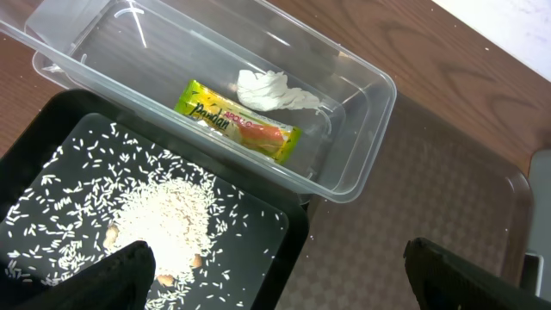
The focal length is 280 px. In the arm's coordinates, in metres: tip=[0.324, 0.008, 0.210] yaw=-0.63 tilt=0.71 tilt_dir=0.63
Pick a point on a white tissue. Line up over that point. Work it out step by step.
White tissue: at (264, 94)
Where the gripper would land: (224, 227)
Error right in the picture ~ 0.033 m
Error up in the picture ~ 0.142 m
Picture right, in the arm's axes = (cos(yaw), sin(yaw)) = (cos(-0.63), sin(-0.63)) = (0.808, -0.589)
Picture up, in the arm's axes = (-sin(yaw), cos(yaw)) = (0.589, 0.808)
Move = error right * picture right + error up * picture up = 0.033 * (0.808, -0.589) + 0.142 * (0.589, 0.808) = (0.110, 0.095) m
New position = tip + move = (0.324, 0.008) + (0.110, 0.095) = (0.434, 0.103) m
Length of the move = sqrt(0.110**2 + 0.095**2) = 0.145 m
Lined up to begin with (within 0.02 m)? 0.145 >= 0.02, so no
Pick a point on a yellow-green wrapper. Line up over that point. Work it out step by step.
Yellow-green wrapper: at (259, 133)
Where the gripper would land: (224, 227)
Error right in the picture ~ 0.032 m
Error up in the picture ~ 0.102 m
Picture right, in the arm's axes = (cos(yaw), sin(yaw)) = (cos(-0.63), sin(-0.63)) = (0.808, -0.589)
Picture up, in the arm's axes = (-sin(yaw), cos(yaw)) = (0.589, 0.808)
Move = error right * picture right + error up * picture up = 0.032 * (0.808, -0.589) + 0.102 * (0.589, 0.808) = (0.086, 0.064) m
New position = tip + move = (0.324, 0.008) + (0.086, 0.064) = (0.410, 0.072) m
Length of the move = sqrt(0.086**2 + 0.064**2) = 0.107 m
Lined up to begin with (within 0.02 m)? 0.107 >= 0.02, so no
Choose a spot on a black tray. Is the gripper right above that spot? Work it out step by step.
Black tray: at (65, 120)
Where the gripper would land: (224, 227)
Error right in the picture ~ -0.160 m
Error up in the picture ~ 0.101 m
Picture right, in the arm's axes = (cos(yaw), sin(yaw)) = (cos(-0.63), sin(-0.63)) = (0.808, -0.589)
Picture up, in the arm's axes = (-sin(yaw), cos(yaw)) = (0.589, 0.808)
Move = error right * picture right + error up * picture up = -0.160 * (0.808, -0.589) + 0.101 * (0.589, 0.808) = (-0.070, 0.176) m
New position = tip + move = (0.324, 0.008) + (-0.070, 0.176) = (0.254, 0.184) m
Length of the move = sqrt((-0.070)**2 + 0.176**2) = 0.189 m
Lined up (within 0.02 m)? 0.189 >= 0.02, so no
